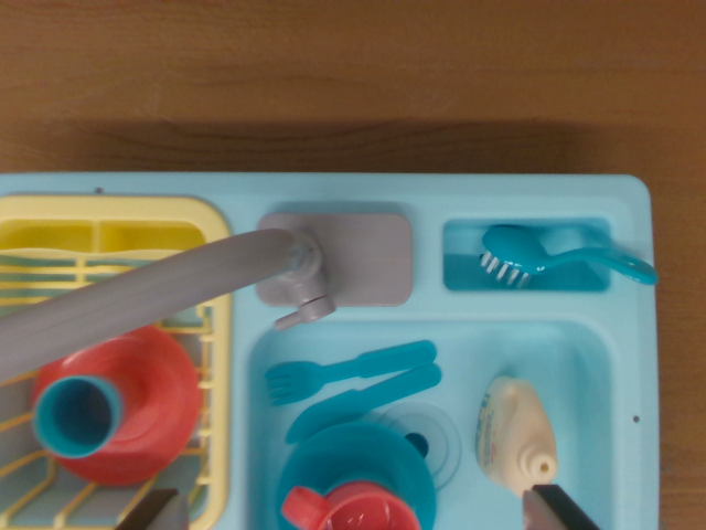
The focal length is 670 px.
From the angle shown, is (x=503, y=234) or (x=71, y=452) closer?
(x=71, y=452)

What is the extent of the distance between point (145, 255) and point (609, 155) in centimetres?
31.6

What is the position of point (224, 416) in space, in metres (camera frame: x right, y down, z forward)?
(-0.071, 0.076, 0.359)

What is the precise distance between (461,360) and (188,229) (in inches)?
7.38

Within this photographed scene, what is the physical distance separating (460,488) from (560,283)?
14.5 centimetres

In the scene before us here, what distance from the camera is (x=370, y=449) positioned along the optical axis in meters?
0.417

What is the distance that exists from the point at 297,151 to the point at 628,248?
0.225 metres

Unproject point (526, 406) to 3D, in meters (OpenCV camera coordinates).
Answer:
(0.091, 0.072, 0.362)

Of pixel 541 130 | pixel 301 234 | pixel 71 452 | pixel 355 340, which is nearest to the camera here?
pixel 301 234

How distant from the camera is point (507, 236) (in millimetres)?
383

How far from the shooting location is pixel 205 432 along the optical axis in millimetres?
359

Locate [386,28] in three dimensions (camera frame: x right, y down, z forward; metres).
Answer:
(0.020, -0.170, 0.472)

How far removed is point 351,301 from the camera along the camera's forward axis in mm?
350

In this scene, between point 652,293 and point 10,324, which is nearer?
point 10,324

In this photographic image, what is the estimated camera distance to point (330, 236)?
1.147 ft

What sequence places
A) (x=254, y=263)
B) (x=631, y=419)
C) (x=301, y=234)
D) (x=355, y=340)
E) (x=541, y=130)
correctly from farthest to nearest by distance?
(x=541, y=130)
(x=355, y=340)
(x=631, y=419)
(x=301, y=234)
(x=254, y=263)

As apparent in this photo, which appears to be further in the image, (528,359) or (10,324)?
(528,359)

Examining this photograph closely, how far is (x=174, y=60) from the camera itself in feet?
1.547

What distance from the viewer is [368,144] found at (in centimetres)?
46.8

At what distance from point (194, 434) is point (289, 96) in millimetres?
234

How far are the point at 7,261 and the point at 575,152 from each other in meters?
0.366

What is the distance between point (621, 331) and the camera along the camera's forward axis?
14.52 inches

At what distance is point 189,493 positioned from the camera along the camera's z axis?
0.393 meters
